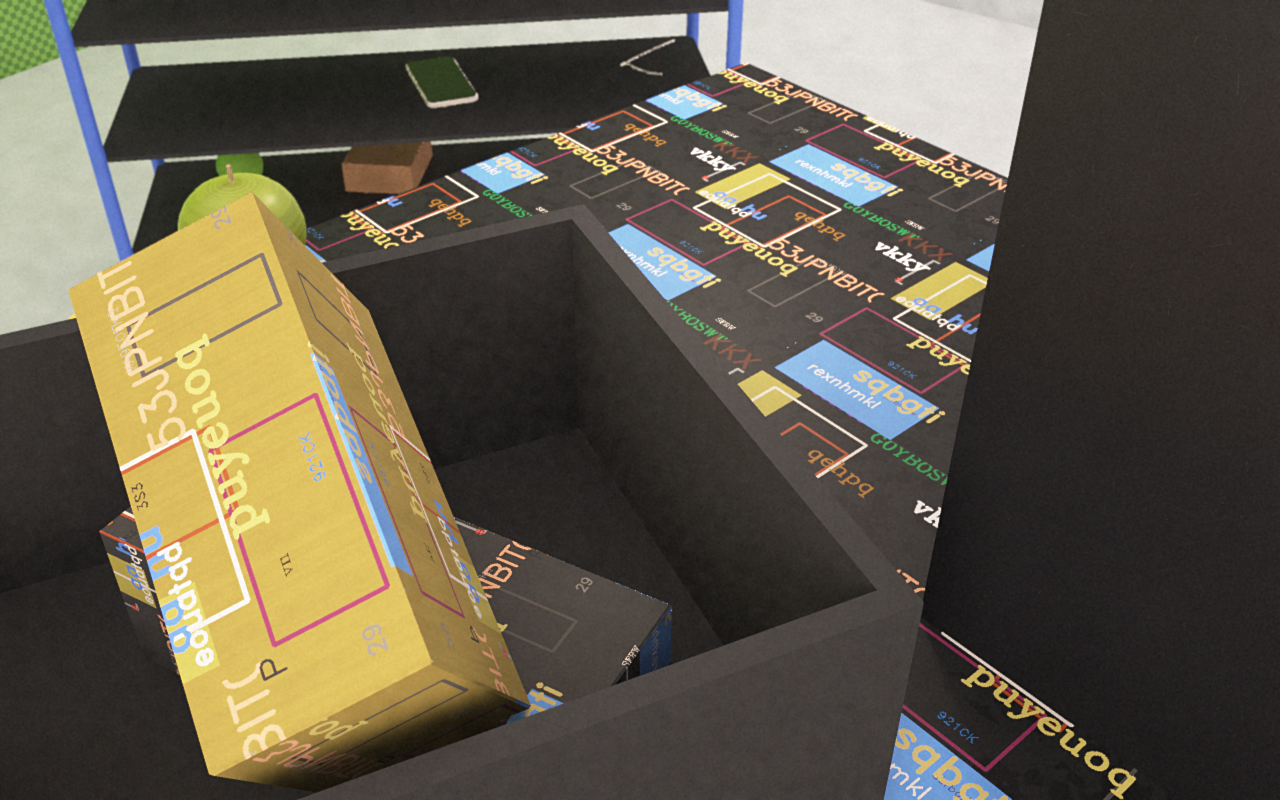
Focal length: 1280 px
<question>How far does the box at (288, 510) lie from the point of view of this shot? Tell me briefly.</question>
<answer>Approximately 351 millimeters.</answer>
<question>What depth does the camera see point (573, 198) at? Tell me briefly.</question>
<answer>Looks like 812 millimeters.</answer>
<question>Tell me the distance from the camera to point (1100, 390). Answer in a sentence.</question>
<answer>I'd estimate 416 millimeters.</answer>
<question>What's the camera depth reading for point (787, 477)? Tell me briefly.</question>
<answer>Roughly 424 millimeters from the viewpoint.</answer>
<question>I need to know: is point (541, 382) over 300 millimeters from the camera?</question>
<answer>yes</answer>
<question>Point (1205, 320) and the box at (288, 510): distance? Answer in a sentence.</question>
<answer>My estimate is 269 millimeters.</answer>
